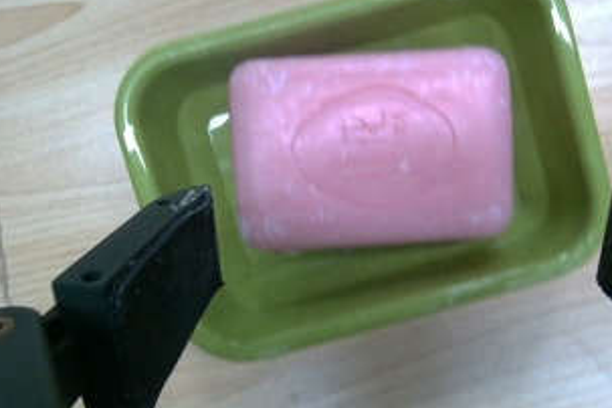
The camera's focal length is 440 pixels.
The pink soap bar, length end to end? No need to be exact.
About 7 cm.
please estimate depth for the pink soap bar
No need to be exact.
Close to 11 cm.
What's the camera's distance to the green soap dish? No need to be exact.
I'd say 12 cm.
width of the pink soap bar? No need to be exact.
My estimate is 5 cm.
